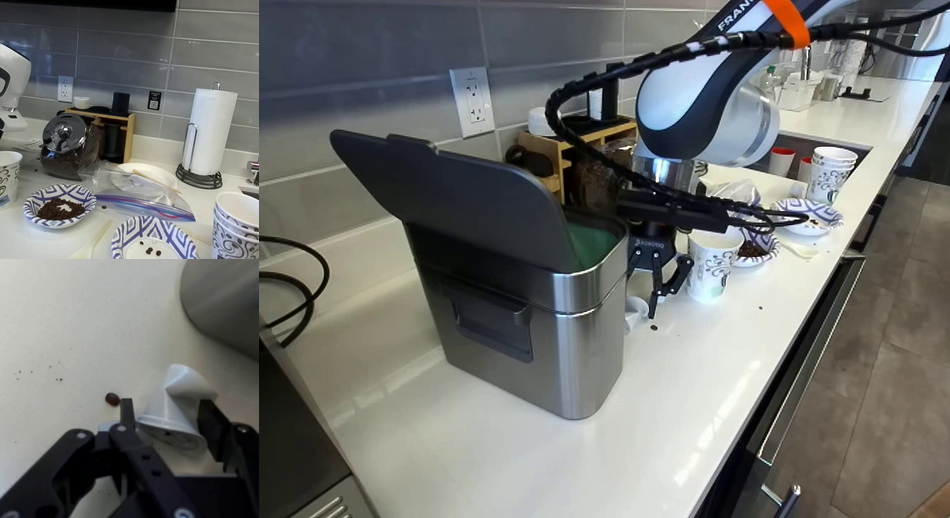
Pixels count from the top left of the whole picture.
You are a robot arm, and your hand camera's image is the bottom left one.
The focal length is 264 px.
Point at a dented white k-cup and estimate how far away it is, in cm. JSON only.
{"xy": [169, 403], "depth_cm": 15.4}
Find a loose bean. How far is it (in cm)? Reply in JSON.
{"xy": [112, 399], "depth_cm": 18.1}
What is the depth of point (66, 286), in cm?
17.7
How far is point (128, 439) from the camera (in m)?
0.117
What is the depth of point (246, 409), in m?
0.198
